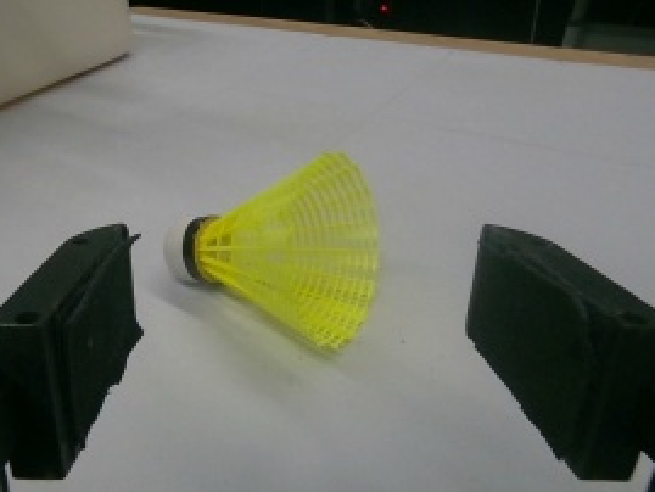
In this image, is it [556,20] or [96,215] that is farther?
[556,20]

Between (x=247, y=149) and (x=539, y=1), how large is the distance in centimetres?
141.6

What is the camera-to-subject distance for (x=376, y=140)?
0.32 meters

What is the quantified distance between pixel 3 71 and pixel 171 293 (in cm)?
27.7

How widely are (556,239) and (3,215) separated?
0.27 metres

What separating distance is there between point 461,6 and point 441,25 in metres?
0.08

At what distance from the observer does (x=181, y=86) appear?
1.319 feet

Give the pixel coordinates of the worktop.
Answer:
(524, 137)

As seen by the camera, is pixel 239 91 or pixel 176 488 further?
pixel 239 91

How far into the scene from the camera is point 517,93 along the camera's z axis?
0.37 meters

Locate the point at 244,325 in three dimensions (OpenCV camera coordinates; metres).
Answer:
(-0.031, 0.029, 0.194)

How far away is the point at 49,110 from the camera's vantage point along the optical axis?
1.211 ft

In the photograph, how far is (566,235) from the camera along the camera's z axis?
9.42 inches

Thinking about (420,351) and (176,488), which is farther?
(420,351)

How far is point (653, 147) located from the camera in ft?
0.99

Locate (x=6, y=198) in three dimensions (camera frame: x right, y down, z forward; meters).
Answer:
(-0.176, -0.026, 0.270)

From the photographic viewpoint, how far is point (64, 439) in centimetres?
6.8

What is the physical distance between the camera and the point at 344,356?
0.18m

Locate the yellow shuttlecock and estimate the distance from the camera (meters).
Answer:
[293,249], 0.189 meters
